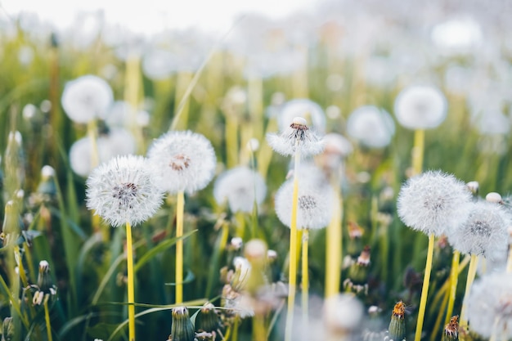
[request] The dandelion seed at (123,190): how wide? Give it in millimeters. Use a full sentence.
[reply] Edge to edge, the dandelion seed at (123,190) spans 43 millimetres.
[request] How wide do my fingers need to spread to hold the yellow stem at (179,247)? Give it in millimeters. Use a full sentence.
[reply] A gripper closing on the yellow stem at (179,247) needs an opening of about 4 millimetres.
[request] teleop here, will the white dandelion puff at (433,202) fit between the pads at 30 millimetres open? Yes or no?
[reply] no
